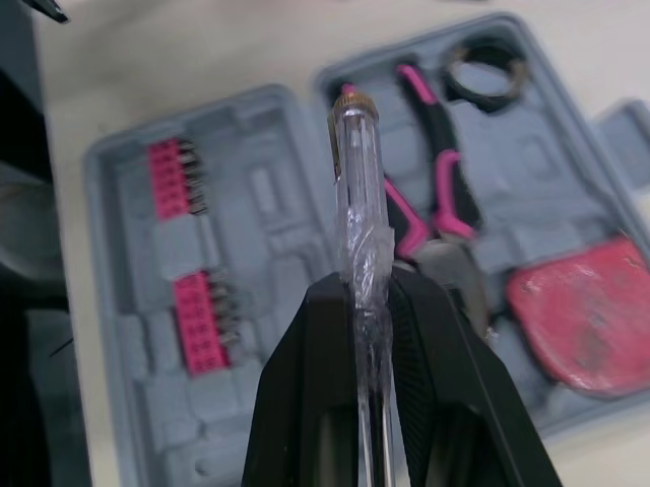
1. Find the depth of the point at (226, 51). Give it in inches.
9.7 in.
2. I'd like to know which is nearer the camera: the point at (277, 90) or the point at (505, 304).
The point at (505, 304).
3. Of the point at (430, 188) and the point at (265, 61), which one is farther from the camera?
The point at (265, 61).
